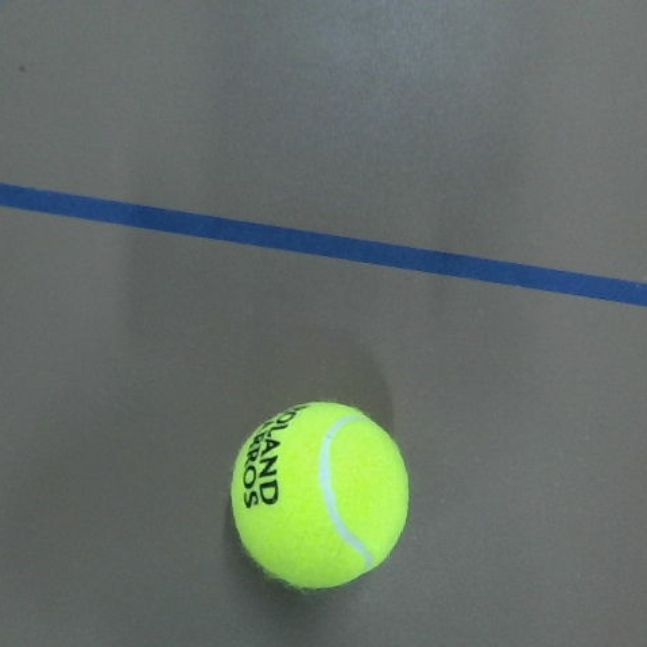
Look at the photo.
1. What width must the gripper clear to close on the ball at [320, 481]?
6.6 cm
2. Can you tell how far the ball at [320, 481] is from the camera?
21.4 cm
